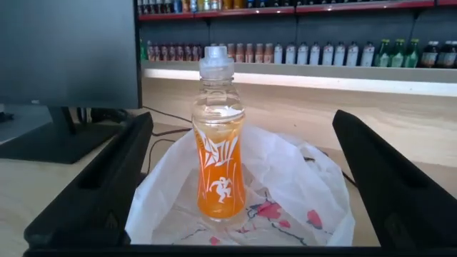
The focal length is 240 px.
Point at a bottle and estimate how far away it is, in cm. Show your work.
Position in the image: (218, 169)
Opposite edges: (216, 48), (220, 220)
Apparent span = √((220 − 216)² + (220 − 48)²) = 172 px
Real span ≈ 22.4 cm
Depth = focal length × real span / apparent span = 240 × 22.4 / 172 = 31.3 cm
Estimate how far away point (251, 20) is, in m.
1.798
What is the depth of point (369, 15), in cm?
153.6
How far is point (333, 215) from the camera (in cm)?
28.6
